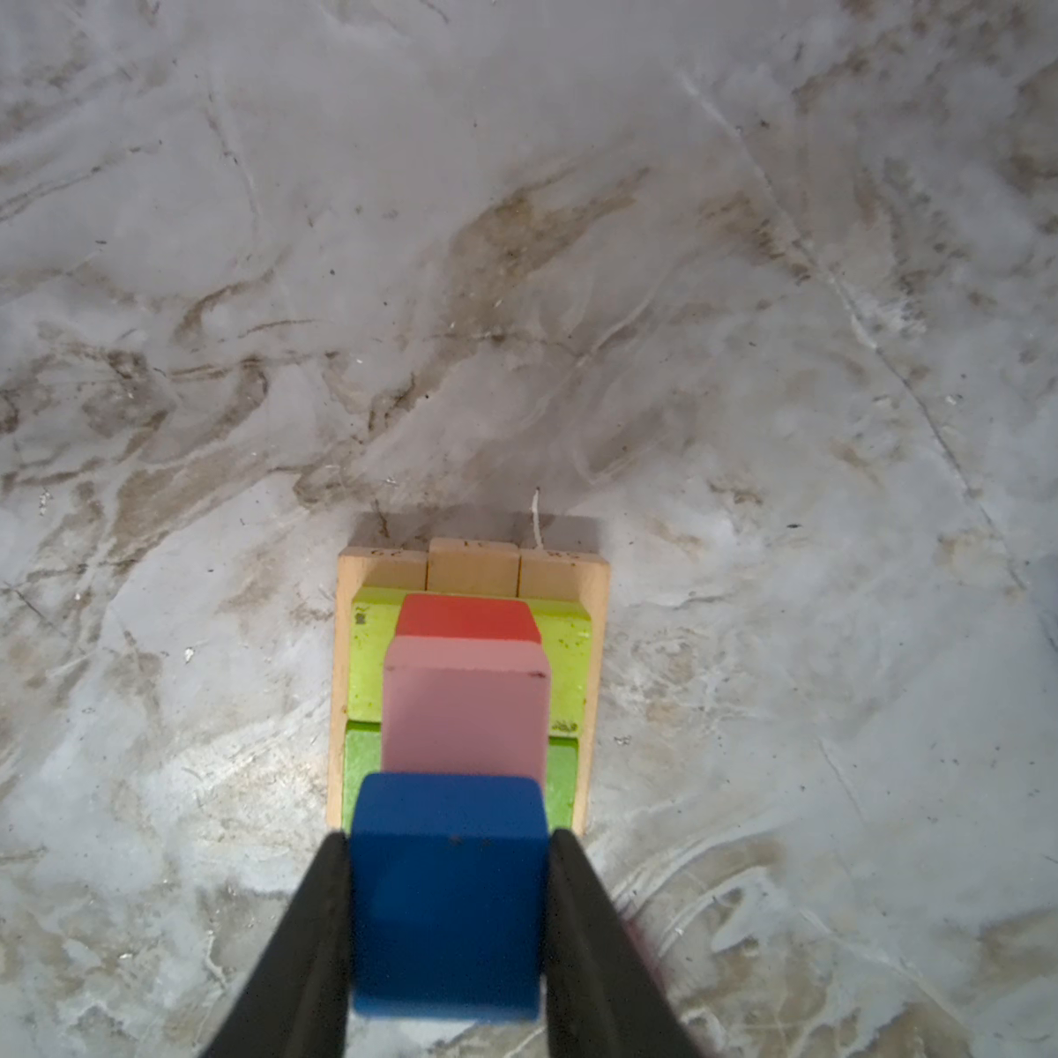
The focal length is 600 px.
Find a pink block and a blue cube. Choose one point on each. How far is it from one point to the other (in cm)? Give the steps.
Pink block: at (468, 707), depth ≈ 10.2 cm
Blue cube: at (450, 879), depth ≈ 8.6 cm
Difference in the image plane ≈ 1.9 cm
Depth difference = 10.2 - 8.6 = 1.6 cm
Straight-line distance = √(difference in the image plane² + depth difference²) = √(1.9² + 1.6²) = 2.5 cm
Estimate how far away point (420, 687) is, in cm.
10.2
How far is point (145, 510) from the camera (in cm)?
17.5
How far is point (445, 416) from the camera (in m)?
0.170
